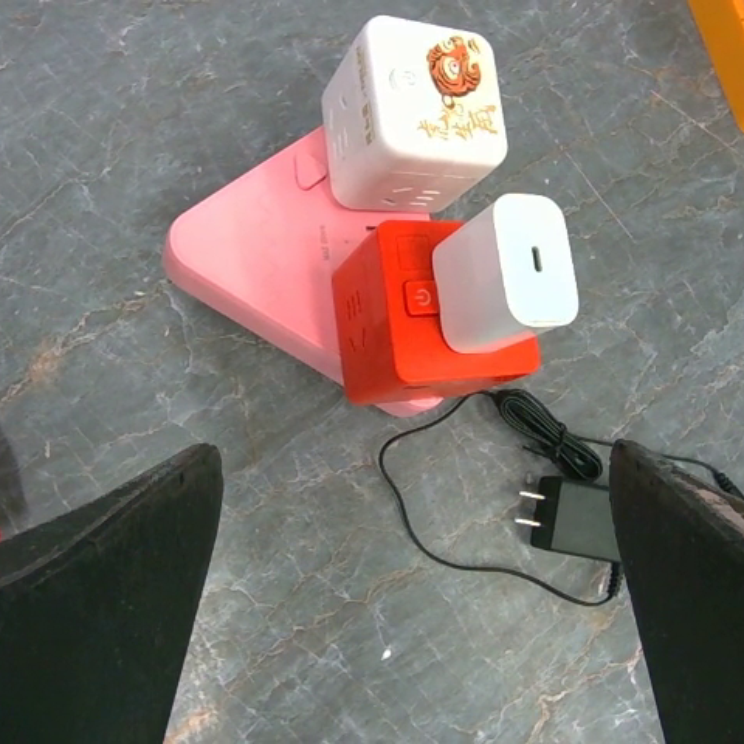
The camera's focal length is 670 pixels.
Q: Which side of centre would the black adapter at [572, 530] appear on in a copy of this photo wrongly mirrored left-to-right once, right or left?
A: Left
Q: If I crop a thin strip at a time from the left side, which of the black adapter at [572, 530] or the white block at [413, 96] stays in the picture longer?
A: The black adapter
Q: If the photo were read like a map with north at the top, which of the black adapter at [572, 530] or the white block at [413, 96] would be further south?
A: The black adapter
